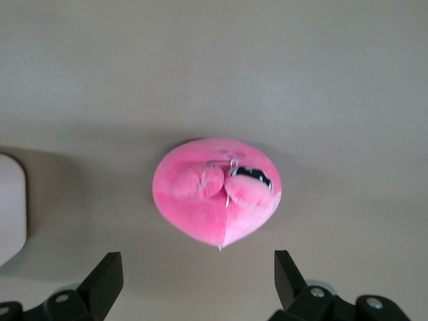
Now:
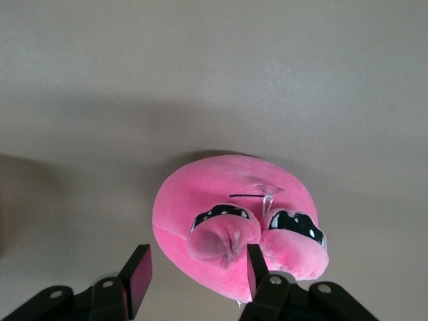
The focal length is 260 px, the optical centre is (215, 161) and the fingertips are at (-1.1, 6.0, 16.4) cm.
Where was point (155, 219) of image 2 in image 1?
[154, 187]
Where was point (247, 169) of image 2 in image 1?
[222, 145]
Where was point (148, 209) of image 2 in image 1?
[149, 185]
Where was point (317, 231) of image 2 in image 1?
[266, 178]
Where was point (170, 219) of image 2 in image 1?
[164, 183]
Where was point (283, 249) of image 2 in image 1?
[238, 186]
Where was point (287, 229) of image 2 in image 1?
[241, 175]
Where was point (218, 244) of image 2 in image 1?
[192, 183]
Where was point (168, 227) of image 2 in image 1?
[163, 189]
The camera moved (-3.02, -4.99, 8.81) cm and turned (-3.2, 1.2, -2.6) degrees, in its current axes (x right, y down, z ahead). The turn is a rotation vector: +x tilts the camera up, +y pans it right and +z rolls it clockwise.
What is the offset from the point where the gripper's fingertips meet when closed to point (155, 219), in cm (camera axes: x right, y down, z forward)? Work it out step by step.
In image 1: (154, 187)
Lens distortion: small
Without the rotation = (154, 187) rotated by (3.2, -1.2, 2.6) degrees = (148, 170)
Shift in y = 170 - 219 = -49 px
Pixels from centre = 170 - 161 = 9 px
Depth = (focal length * move down - pixels from centre * move ahead) / shift = (260 * (-4.99) - 9 * 8.81) / (-49) = (-1297.4 - 79.29) / (-49) = -1376.69 / (-49) = 28.1 cm
Right of the camera = (x - centre x) * depth / focal length = (155 - 215) * 28.1 / 260 = -6.5 cm
Down from the camera = (y - centre y) * depth / focal length = (219 - 161) * 28.1 / 260 = 6.3 cm
From the fingertips = (right, down, depth) - fingertips = (-6.5, 6.3, 28.1) - (-1.1, 6.0, 16.4) = (-5.4, 0.3, 11.7) cm
Between the fingers? no
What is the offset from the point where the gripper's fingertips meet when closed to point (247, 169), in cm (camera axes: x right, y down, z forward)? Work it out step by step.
In image 1: (222, 145)
Lens distortion: small
Without the rotation = (222, 145) rotated by (3.2, -1.2, 2.6) degrees = (218, 131)
Shift in y = 131 - 169 = -38 px
Pixels from centre = 131 - 161 = -30 px
Depth = (focal length * move down - pixels from centre * move ahead) / shift = (260 * (-4.99) - (-30) * 8.81) / (-38) = (-1297.4 - (-264.3)) / (-38) = -1033.1 / (-38) = 27.2 cm
Right of the camera = (x - centre x) * depth / focal length = (247 - 215) * 27.2 / 260 = 3.3 cm
Down from the camera = (y - centre y) * depth / focal length = (169 - 161) * 27.2 / 260 = 0.8 cm
From the fingertips = (right, down, depth) - fingertips = (3.3, 0.8, 27.2) - (-1.1, 6.0, 16.4) = (4.4, -5.2, 10.8) cm
Between the fingers? no
